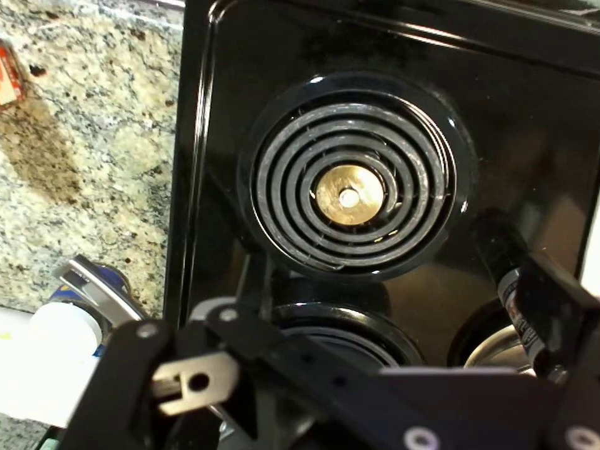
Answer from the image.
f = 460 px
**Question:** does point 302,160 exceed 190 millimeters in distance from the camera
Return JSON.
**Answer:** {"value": true}

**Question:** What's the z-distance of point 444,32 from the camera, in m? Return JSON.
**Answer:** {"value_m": 0.306}

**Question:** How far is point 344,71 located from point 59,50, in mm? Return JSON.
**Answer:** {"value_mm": 245}

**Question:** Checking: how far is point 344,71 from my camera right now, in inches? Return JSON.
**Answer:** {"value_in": 12.9}

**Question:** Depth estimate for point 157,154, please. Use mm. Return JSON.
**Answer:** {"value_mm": 430}

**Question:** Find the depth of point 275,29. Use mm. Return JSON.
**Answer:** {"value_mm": 317}

